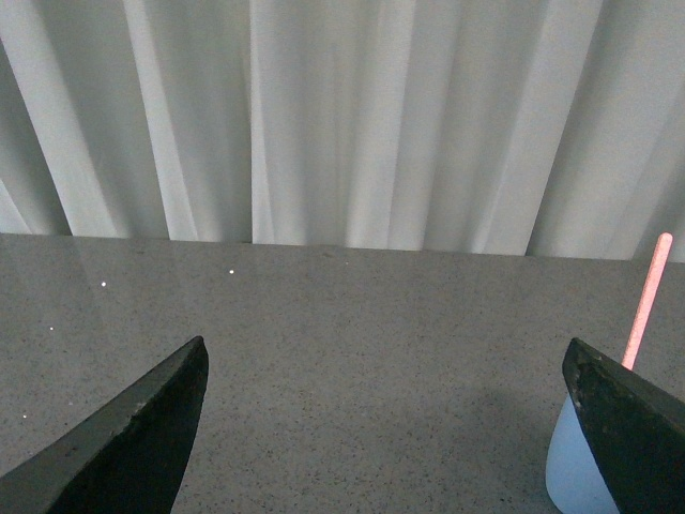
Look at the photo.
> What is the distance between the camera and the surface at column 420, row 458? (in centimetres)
37.1
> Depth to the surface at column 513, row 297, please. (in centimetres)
57.9
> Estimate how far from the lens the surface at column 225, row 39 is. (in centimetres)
54.0
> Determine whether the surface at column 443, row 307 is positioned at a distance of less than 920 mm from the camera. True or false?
true
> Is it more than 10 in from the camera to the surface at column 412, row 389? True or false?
true
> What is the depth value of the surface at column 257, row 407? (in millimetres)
415
